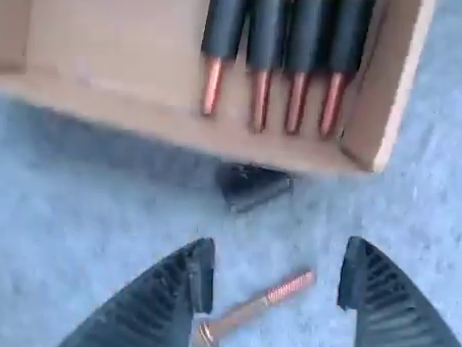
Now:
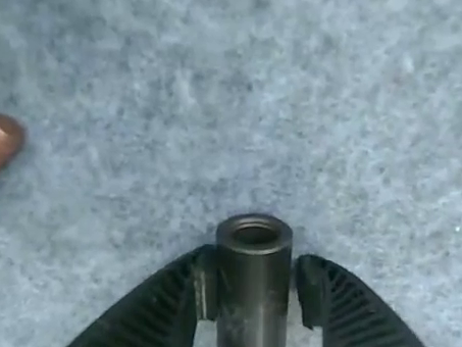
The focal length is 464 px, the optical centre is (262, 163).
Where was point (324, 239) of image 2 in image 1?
hidden
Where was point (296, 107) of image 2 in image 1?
[440, 277]
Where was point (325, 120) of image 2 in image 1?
[451, 284]
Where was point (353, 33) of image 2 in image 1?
out of view
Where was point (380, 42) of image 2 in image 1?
out of view
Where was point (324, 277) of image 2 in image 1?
on the gripper
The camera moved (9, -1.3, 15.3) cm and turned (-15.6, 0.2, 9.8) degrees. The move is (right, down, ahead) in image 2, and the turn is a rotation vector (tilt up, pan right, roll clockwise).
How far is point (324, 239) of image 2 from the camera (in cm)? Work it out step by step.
Same point in image 1: hidden, so can't triangulate
Estimated depth ≈ 11.6 cm
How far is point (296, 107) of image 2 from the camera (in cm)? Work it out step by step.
Same point in image 1: (440, 277)
Lens distortion: small
Without the rotation = (440, 277) rotated by (15.6, -0.2, -9.8) degrees = (440, 118)
Disparity in x = 440 - 296 = 144 px
Pixels from centre = 440 - 262 = 178 px
Depth = (focal length × move right - pixels from centre × move ahead) / disparity = (464 × 9 - 178 × 15.3) / 144 = (4176 - 2723.4) / 144 = 1452.6 / 144 = 10.1 cm
